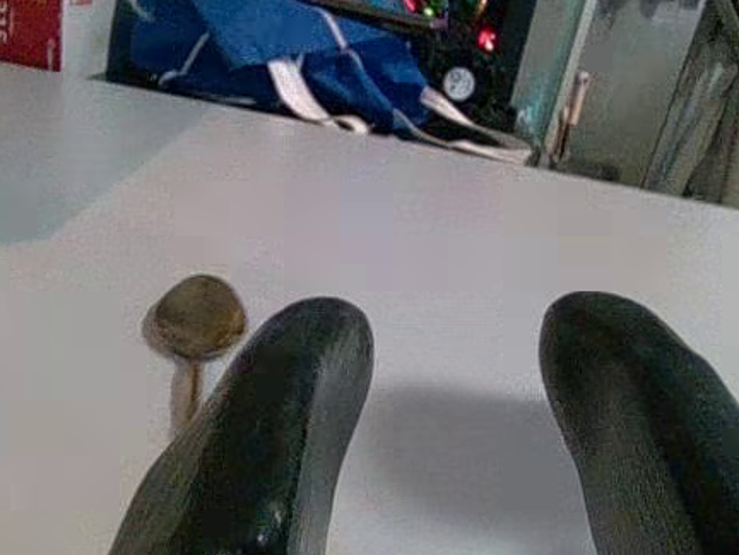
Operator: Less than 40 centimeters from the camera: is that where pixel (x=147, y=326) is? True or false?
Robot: true
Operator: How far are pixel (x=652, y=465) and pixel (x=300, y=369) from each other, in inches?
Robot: roughly 1.5 inches
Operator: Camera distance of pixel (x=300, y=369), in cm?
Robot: roughly 7.7 centimeters
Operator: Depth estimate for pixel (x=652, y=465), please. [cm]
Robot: roughly 6.8 centimeters
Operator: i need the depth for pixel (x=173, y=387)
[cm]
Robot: roughly 25.7 centimeters
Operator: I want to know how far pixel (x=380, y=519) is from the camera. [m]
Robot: roughly 0.219 meters
